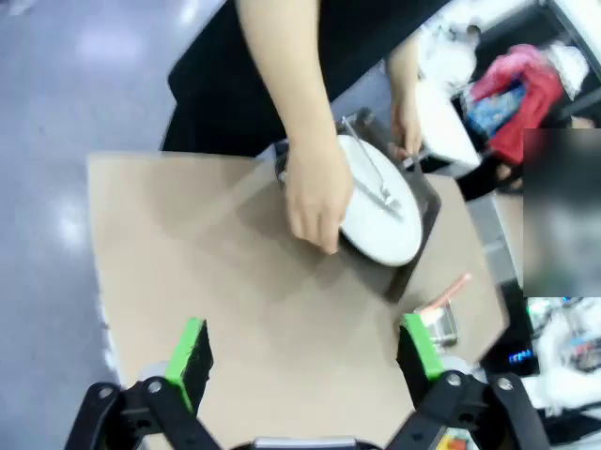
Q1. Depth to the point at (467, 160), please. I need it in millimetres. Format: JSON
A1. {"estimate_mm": 1452}

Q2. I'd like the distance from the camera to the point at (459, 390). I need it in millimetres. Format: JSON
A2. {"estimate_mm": 86}

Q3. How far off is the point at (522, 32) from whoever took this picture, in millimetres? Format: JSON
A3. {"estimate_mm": 3226}

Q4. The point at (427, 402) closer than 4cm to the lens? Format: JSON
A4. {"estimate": false}

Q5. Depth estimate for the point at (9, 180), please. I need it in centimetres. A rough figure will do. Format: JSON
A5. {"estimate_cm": 99}

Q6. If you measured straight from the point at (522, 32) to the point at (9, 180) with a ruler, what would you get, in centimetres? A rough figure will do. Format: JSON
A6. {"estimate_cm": 521}

